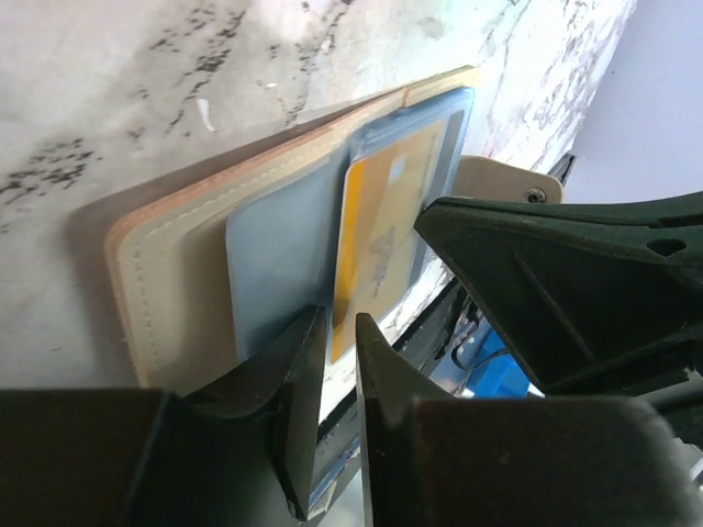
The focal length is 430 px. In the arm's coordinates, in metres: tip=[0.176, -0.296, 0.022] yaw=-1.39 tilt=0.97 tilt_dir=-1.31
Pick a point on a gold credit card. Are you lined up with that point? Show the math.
Gold credit card: pixel (387, 186)
Spot straight below the gripper: (331, 320)
Error right in the picture ≈ 0.029 m
Error up in the picture ≈ 0.040 m
Picture right, in the arm's axes = (cos(yaw), sin(yaw)) = (cos(-1.39), sin(-1.39)) = (0.180, -0.984)
Picture up, in the arm's axes = (-sin(yaw), cos(yaw)) = (0.984, 0.180)
Move = error right × picture right + error up × picture up = 0.029 × (0.180, -0.984) + 0.040 × (0.984, 0.180) = (0.045, -0.021) m
Target = tip + move = (0.176, -0.296) + (0.045, -0.021) = (0.221, -0.317) m
Distance to move = √(0.045² + (-0.021)²) = 0.050 m
Lined up (within 0.02 m)? 0.050 ≥ 0.02, so no
